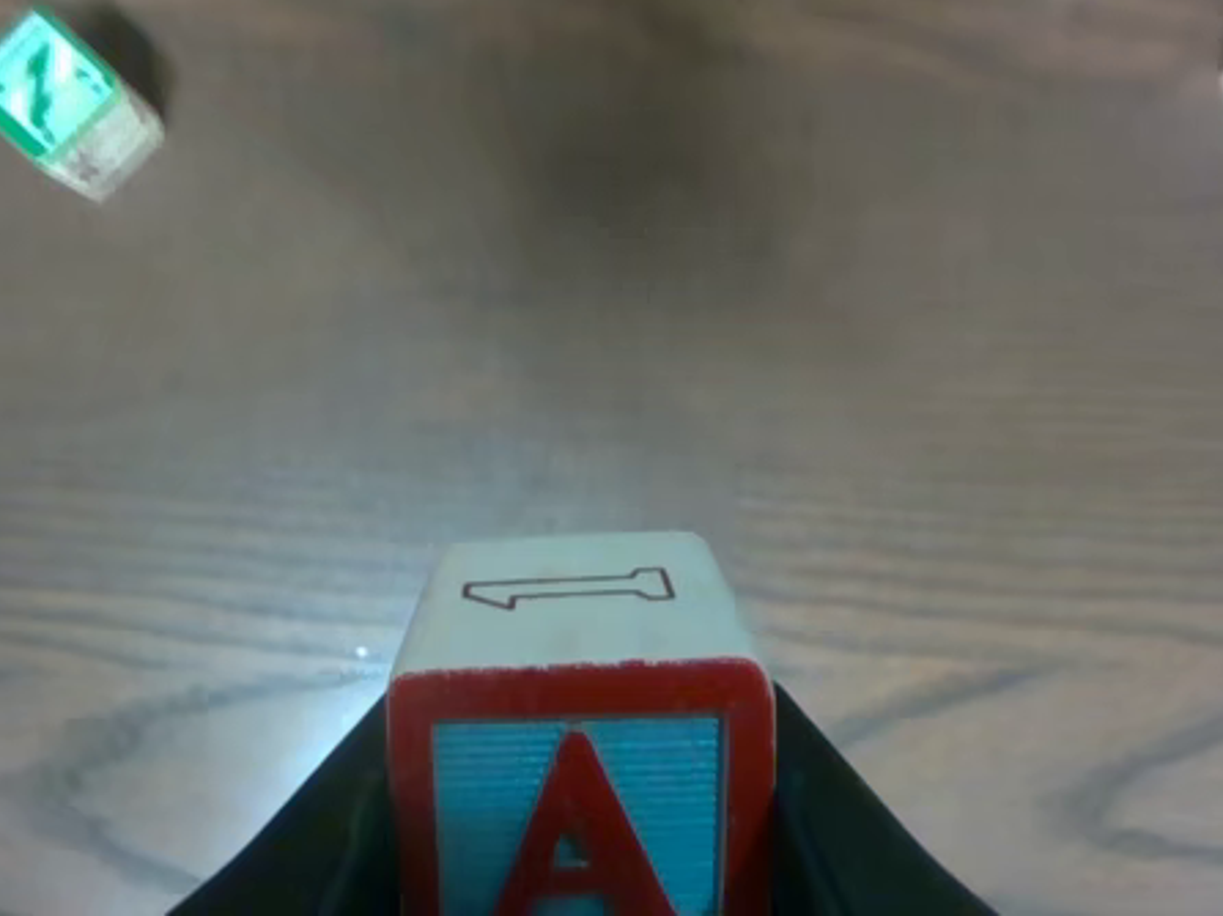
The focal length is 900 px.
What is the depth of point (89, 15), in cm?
24.7
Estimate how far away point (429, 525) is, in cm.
25.5
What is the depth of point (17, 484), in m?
0.247
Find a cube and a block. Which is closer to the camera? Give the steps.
Cube: pixel (45, 89), depth ≈ 21.8 cm
Block: pixel (579, 687), depth ≈ 6.7 cm
Compare the depths: 6.7 < 21.8
Closer to the camera: block
